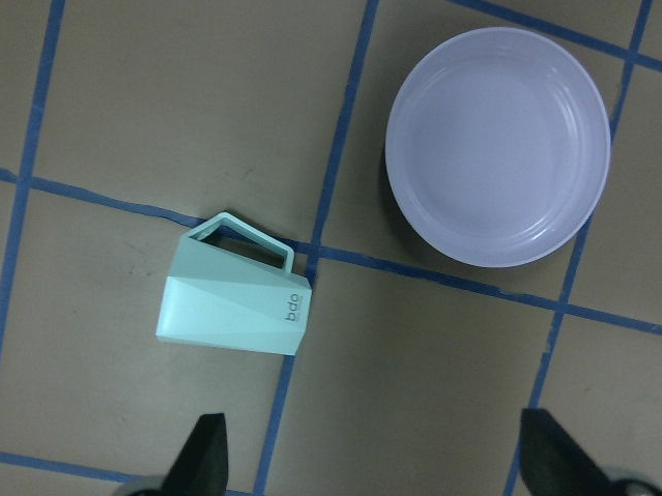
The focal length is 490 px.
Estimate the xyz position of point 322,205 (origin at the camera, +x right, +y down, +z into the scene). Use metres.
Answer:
(-0.007, -0.037, 0.426)

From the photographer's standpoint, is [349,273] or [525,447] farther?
[349,273]

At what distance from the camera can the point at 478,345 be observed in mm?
464

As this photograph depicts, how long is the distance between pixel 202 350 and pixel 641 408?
1.475 feet

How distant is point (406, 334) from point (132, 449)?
10.67 inches

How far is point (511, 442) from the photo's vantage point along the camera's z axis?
48.5 cm

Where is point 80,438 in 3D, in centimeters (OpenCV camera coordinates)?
(-22.3, 17.0, 43.4)

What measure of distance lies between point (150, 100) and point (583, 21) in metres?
0.38

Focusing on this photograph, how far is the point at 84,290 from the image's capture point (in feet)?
1.36

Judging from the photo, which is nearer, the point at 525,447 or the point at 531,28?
the point at 525,447

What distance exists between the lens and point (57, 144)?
1.292ft

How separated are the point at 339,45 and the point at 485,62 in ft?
0.42

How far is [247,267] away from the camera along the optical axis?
37.5cm

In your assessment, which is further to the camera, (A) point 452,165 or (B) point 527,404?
(B) point 527,404

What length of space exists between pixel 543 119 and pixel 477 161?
72 millimetres

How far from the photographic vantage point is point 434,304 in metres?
0.45

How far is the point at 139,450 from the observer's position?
0.44 m

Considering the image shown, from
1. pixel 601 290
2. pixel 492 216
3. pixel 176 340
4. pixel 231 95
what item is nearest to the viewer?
pixel 176 340

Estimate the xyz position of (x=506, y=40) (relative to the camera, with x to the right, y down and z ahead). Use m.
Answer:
(0.150, -0.177, 0.411)

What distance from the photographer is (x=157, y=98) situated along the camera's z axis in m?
0.40

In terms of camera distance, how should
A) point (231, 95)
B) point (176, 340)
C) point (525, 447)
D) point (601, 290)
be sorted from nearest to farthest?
point (525, 447) → point (176, 340) → point (231, 95) → point (601, 290)

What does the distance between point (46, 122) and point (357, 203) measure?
262 mm

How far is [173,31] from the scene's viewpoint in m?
0.39
